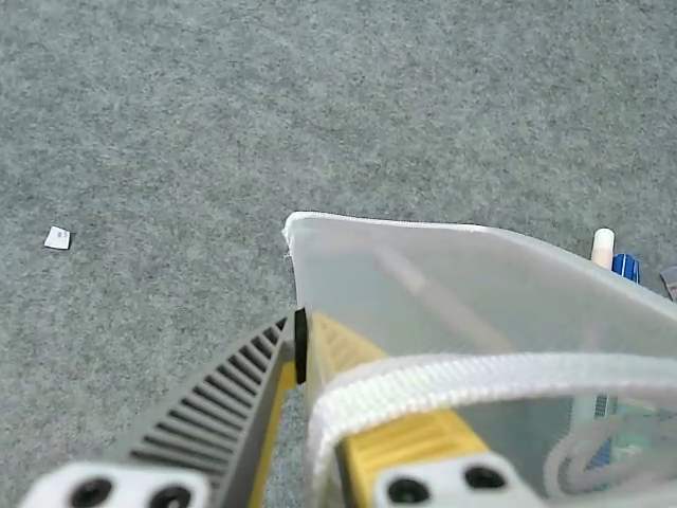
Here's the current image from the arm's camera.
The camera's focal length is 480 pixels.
1. Between pixel [52, 38] and pixel [128, 334], which is nearer the lens?
Pixel [128, 334].
2. Work out how far the small white scrap seen at [58, 238] is from the camera's viewpoint.
About 290 mm from the camera.
3. Depth estimate for pixel [412, 82], please.
It's about 329 mm away.
4. Give me the depth of pixel [298, 100].
It's about 321 mm away.
5. distance camera pixel [238, 58]
The camera is 329 mm from pixel [238, 58].
